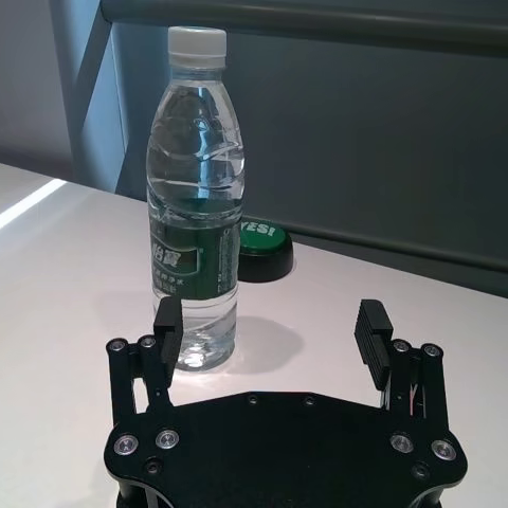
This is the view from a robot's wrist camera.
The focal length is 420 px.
Give an estimate of the overall length of the bottle.
Answer: 22.3 centimetres
is the bottle over 7.7 centimetres wide
Answer: No
Which is the more faraway one, the button or the bottle?
Answer: The button
